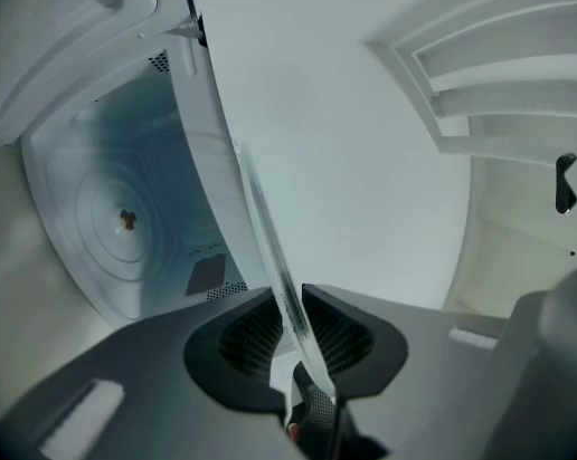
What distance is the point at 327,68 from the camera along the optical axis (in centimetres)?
39.0

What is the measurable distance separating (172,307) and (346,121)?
65.2cm

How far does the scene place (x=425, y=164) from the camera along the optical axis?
644 millimetres

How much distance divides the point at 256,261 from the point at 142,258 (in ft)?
0.757

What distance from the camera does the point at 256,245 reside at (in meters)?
0.152

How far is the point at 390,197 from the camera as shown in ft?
2.074

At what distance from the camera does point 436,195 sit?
74.7 centimetres

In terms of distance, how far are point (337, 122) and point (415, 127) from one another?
1.429ft

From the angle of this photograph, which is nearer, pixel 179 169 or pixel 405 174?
pixel 179 169

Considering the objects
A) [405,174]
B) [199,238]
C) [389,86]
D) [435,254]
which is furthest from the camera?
[435,254]

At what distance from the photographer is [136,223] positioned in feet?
0.788

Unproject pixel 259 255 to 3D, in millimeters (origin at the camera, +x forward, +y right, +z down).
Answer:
(157, -26, 24)

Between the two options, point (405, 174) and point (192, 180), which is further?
point (405, 174)

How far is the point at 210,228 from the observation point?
0.383 metres

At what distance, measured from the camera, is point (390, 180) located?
1.979ft

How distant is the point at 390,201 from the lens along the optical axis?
0.639m

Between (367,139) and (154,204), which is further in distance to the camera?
(367,139)

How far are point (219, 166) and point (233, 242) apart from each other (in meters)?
0.065

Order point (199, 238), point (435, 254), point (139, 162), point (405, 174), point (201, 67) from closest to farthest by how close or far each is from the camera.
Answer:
point (201, 67), point (139, 162), point (199, 238), point (405, 174), point (435, 254)

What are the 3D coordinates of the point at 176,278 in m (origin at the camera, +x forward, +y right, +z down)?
(0.287, -0.210, 0.096)

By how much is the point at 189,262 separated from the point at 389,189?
726mm

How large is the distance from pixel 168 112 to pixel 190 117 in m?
0.222

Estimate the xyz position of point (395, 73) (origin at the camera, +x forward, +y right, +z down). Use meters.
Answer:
(0.445, 0.443, -0.636)
